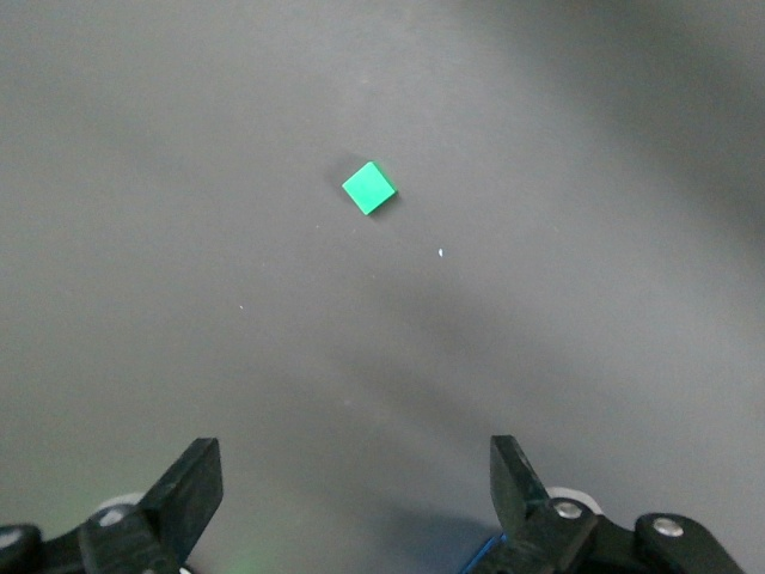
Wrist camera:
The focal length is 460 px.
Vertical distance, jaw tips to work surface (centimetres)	32.8
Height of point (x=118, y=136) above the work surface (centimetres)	0.0
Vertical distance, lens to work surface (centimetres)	46.6
